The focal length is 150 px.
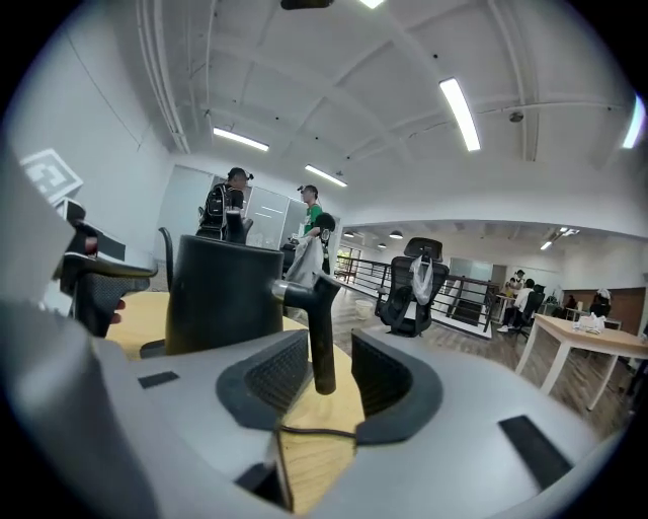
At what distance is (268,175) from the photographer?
4.19m

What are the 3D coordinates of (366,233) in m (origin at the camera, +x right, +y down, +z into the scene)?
(1.594, -0.906, 5.824)

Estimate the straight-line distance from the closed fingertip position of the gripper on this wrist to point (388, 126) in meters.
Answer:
4.03

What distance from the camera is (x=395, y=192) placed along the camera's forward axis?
400.6 centimetres

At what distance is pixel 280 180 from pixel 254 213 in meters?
1.30

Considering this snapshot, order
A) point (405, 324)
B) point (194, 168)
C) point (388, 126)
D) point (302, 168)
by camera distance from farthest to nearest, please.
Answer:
point (302, 168) > point (194, 168) > point (388, 126) > point (405, 324)

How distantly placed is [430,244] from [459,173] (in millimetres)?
3140

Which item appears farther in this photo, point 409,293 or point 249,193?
point 249,193

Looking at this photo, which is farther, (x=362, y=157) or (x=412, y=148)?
(x=362, y=157)

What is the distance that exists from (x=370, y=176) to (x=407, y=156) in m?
1.50

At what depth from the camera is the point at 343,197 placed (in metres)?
5.53

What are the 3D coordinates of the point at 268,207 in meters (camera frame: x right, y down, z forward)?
(-1.702, -1.500, 4.364)

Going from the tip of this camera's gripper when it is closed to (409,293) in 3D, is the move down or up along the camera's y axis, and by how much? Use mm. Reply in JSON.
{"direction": "down", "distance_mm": 296}

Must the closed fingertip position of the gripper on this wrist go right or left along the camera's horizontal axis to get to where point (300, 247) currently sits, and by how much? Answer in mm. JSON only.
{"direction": "left", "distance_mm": 191}

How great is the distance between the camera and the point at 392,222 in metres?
4.01

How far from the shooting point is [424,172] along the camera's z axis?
3280mm

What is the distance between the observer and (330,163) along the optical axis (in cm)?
441.3

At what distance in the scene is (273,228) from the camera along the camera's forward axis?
4504 mm

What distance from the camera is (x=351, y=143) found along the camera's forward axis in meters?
3.41

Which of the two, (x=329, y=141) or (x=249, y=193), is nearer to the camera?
(x=329, y=141)

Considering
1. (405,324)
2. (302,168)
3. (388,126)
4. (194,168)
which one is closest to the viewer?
(405,324)

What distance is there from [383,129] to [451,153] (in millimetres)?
1665

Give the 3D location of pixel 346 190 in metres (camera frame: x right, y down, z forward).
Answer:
(0.823, -2.540, 5.523)

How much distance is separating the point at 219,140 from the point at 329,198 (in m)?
3.98

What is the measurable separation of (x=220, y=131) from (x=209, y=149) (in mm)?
1441

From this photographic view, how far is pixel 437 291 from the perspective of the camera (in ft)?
4.09

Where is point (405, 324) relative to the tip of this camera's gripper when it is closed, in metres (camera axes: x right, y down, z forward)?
(0.776, 0.598, 1.193)
